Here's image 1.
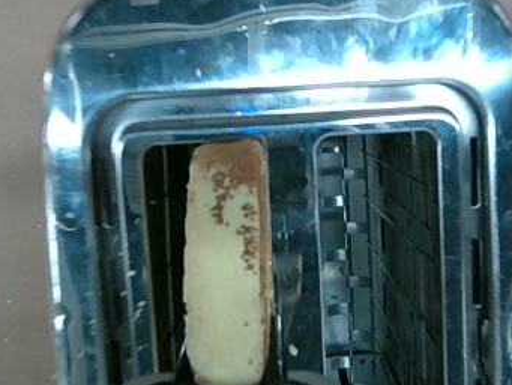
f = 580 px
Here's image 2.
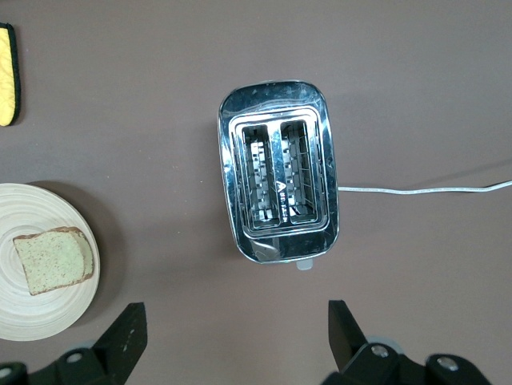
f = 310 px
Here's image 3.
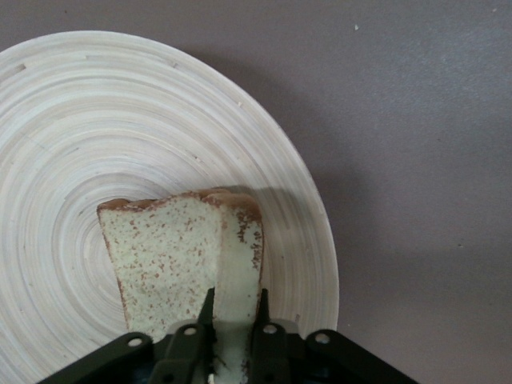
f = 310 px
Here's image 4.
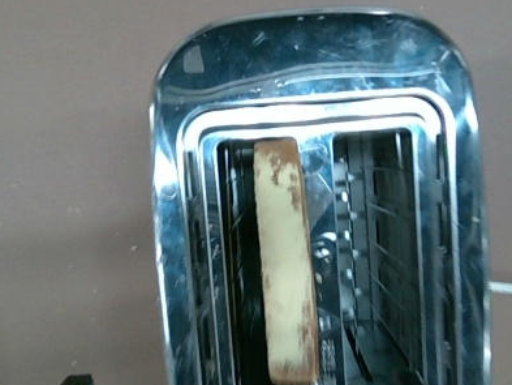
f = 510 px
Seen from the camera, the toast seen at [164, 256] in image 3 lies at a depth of seven inches.
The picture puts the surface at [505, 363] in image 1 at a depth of seven inches.
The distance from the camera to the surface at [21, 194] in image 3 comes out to nine inches.
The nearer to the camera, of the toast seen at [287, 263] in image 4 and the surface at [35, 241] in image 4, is the toast seen at [287, 263] in image 4.
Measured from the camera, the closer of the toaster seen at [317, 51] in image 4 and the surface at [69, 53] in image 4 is the toaster seen at [317, 51] in image 4.
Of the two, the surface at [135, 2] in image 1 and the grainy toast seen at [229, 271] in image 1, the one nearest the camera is the grainy toast seen at [229, 271] in image 1.
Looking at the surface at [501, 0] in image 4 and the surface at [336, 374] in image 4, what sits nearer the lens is the surface at [336, 374] in image 4.
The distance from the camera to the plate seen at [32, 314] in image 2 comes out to twenty-four inches.
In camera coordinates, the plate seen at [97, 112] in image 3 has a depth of eight inches.
